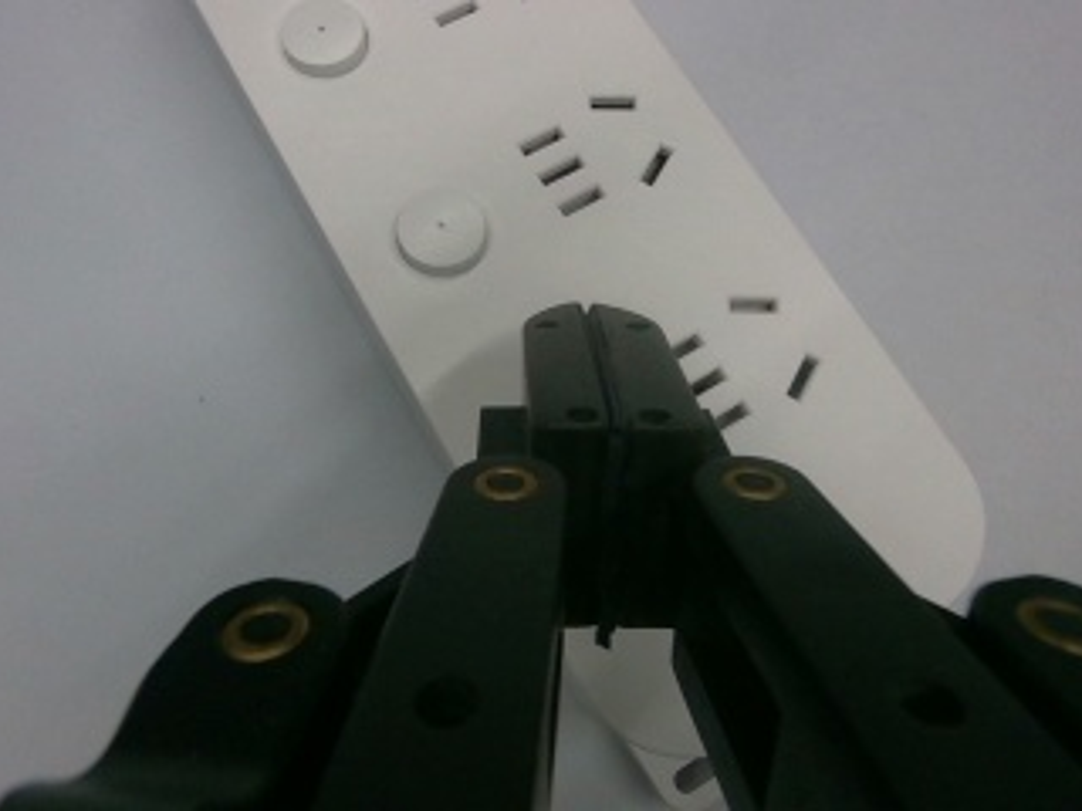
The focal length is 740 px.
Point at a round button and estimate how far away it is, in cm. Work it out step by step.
Position in the image: (309, 45)
Opposite edges: (282, 38), (366, 38)
Size in the image = 366 - 282 = 84 px
Actual size ~ 1.4 cm
Distance = focal length * actual size / size in the image = 740 * 1.4 / 84 = 12.3 cm
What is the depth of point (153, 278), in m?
0.148
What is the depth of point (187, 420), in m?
0.141
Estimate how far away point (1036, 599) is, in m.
0.063
